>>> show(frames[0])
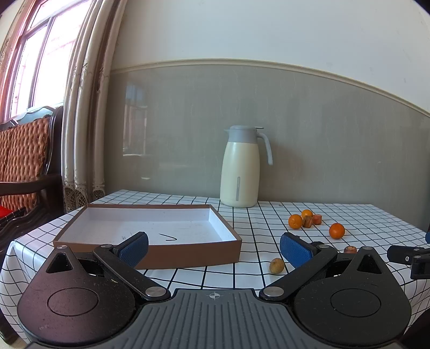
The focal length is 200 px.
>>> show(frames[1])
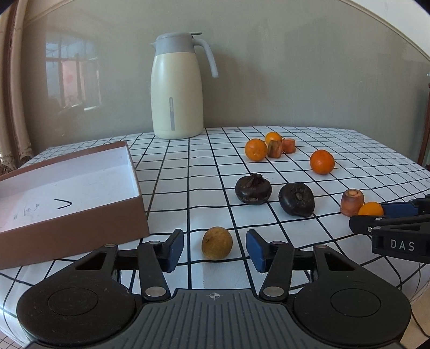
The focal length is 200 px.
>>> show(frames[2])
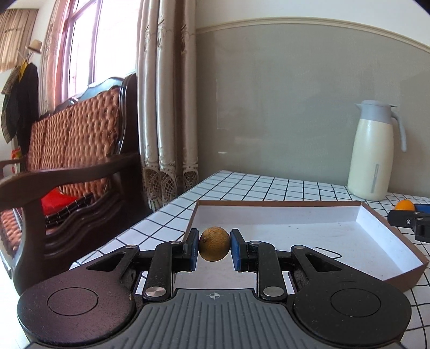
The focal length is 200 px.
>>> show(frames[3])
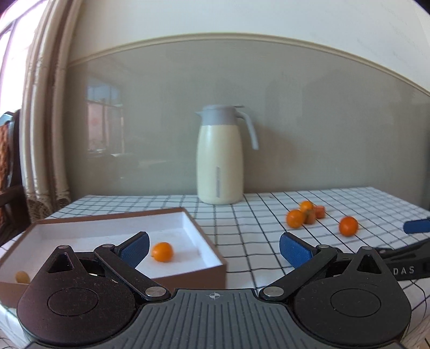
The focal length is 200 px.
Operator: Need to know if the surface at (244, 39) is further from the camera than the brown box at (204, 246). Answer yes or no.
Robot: Yes
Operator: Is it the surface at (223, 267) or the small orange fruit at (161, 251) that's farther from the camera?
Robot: small orange fruit at (161, 251)
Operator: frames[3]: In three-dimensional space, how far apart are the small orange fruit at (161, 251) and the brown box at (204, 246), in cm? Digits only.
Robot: 6.4
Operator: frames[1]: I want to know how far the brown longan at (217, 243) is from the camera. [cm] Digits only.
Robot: 15.7
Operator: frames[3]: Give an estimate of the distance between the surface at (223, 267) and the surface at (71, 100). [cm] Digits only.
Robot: 83.2
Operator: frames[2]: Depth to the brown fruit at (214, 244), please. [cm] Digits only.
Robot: 12.8
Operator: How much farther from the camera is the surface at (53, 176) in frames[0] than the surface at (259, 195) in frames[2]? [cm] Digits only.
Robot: 18.5
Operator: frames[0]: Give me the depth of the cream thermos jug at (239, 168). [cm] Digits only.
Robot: 65.8
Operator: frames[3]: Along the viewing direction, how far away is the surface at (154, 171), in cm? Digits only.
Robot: 67.3
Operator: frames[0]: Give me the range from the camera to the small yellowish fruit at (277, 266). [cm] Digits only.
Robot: 30.8
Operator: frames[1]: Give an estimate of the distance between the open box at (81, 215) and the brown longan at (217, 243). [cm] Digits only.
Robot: 12.2
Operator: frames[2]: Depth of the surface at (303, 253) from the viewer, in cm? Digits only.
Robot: 8.8
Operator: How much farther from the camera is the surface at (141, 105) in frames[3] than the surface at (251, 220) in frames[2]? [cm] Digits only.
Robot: 27.1
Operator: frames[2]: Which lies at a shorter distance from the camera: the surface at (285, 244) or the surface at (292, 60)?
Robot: surface at (285, 244)
